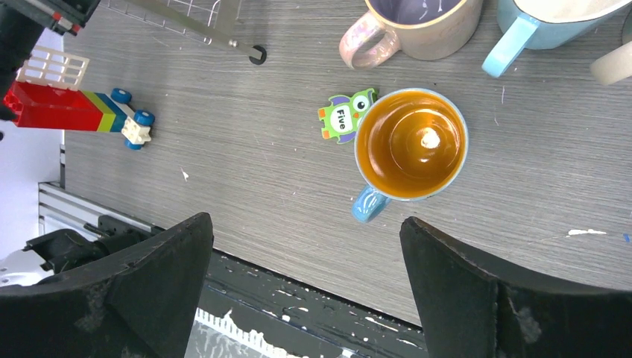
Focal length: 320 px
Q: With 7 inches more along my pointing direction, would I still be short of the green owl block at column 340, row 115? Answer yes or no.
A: yes
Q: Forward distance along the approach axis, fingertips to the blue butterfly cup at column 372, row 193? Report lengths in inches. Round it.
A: 3 inches
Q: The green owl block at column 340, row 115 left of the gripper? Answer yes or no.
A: no
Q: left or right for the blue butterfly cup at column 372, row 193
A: right
